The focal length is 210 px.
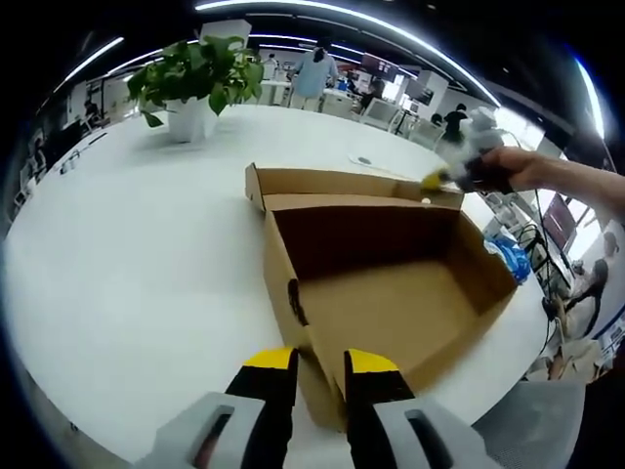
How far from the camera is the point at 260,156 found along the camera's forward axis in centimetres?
38.7

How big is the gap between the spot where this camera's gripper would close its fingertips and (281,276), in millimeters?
44

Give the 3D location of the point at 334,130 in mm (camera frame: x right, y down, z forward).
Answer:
(47, -456, 658)

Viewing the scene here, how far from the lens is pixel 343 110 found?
238.8 centimetres

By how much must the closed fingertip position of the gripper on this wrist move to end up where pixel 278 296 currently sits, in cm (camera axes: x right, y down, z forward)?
(-3.0, -1.9, 2.7)

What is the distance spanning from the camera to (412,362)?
0.167 meters

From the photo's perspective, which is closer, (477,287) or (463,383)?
(463,383)

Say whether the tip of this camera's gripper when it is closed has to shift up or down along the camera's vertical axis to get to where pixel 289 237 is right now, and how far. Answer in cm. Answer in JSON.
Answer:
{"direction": "up", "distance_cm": 6.4}

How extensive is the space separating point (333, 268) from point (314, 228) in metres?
0.063

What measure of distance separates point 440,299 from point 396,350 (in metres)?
0.105

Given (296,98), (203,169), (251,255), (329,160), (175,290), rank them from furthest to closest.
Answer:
(296,98) → (329,160) → (203,169) → (251,255) → (175,290)

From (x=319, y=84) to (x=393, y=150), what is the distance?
2.111 metres

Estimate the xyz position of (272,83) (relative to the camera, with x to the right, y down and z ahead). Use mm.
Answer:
(-673, -2367, 2054)

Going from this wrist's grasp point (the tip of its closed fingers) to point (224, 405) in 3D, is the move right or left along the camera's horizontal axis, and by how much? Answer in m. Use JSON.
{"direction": "left", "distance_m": 0.031}

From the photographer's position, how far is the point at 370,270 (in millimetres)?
234

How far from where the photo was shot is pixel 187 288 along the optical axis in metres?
0.178

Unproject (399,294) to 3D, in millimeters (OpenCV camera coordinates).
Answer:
(90, 46, 222)

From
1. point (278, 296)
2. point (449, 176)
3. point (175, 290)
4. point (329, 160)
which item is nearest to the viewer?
point (278, 296)

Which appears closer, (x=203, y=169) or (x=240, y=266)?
(x=240, y=266)

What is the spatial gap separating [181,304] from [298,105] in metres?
2.802

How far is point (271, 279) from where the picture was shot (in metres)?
0.160

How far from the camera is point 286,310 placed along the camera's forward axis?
13.5 cm

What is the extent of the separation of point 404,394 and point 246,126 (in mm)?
688

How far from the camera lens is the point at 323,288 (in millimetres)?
204

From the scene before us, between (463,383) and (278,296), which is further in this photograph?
(463,383)

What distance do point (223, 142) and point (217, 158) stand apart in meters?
0.100

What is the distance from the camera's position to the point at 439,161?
879 mm
